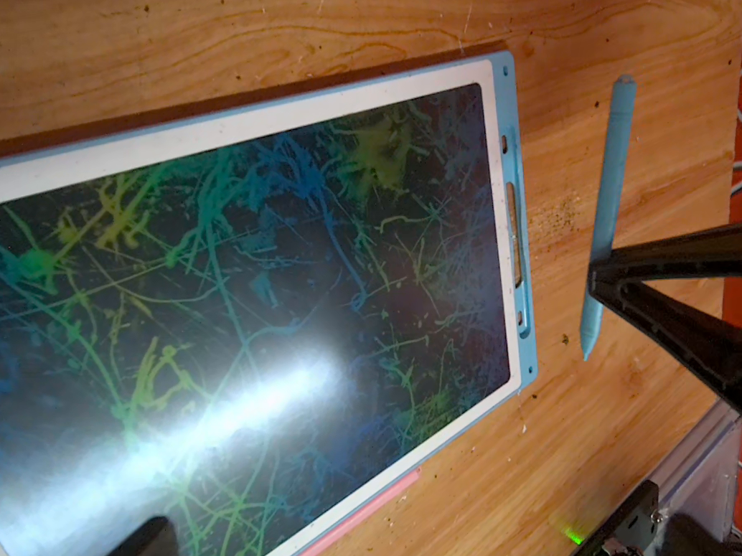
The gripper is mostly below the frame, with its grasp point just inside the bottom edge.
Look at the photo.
Q: Does the TCP fall short of the pink strip at pixel (407, 480) after 0.08 m along its heading?
[1] Yes
[2] No
A: 1
Q: Which way, and how far, should the hand shift sideways to be centered on the pink strip at pixel (407, 480)?
A: 0.004 m left
